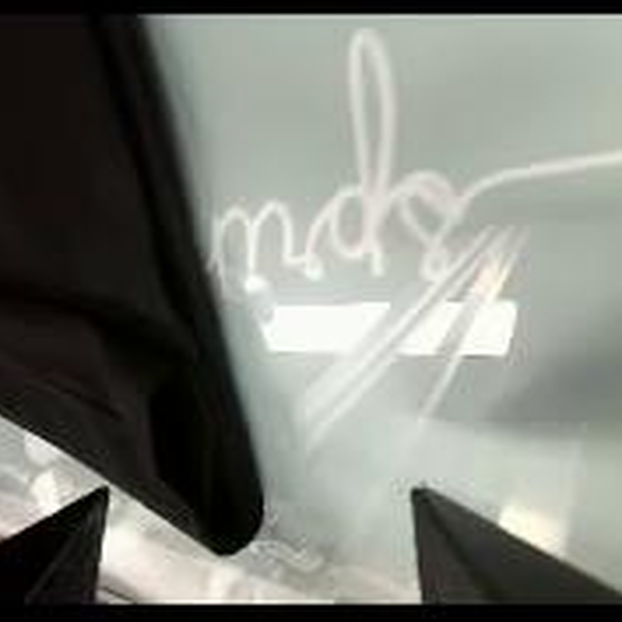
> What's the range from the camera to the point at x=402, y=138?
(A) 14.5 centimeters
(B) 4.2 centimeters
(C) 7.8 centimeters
A
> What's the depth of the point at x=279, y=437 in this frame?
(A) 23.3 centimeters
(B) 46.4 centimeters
A
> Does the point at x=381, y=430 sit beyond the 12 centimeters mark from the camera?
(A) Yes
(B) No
A
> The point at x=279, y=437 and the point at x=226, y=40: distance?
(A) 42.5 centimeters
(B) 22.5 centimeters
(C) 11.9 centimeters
C
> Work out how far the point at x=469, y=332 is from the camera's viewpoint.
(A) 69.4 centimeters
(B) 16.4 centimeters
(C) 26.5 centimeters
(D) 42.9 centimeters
B
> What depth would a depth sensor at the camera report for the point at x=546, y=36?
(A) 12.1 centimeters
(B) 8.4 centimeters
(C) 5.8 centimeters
A
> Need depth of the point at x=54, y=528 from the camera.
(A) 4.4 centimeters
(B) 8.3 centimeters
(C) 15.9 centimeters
C
